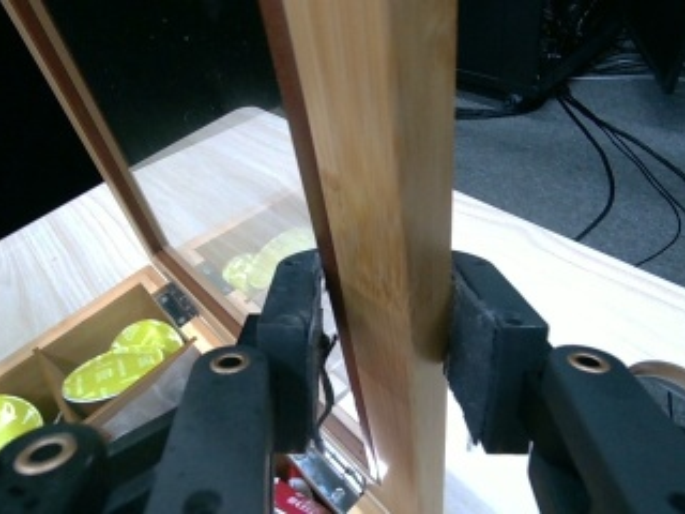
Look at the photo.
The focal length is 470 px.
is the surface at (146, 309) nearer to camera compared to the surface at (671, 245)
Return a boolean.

True

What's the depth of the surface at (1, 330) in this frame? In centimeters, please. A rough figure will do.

39 cm

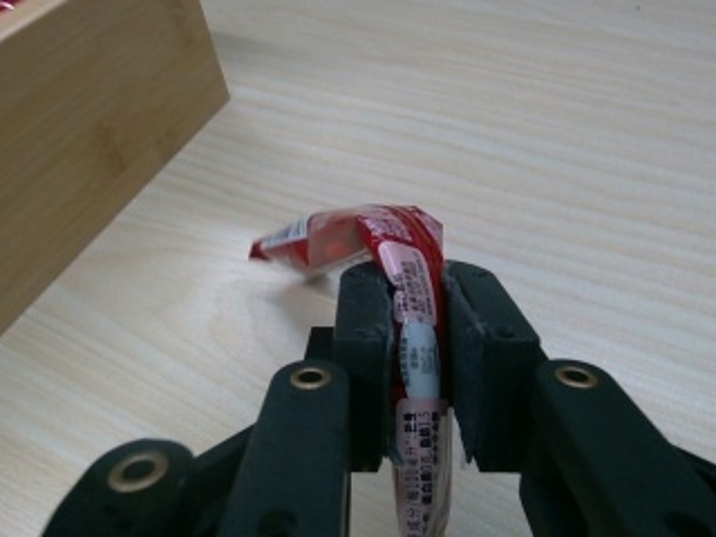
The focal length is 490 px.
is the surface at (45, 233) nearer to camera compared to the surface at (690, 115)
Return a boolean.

True

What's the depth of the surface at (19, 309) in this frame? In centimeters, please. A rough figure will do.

17 cm

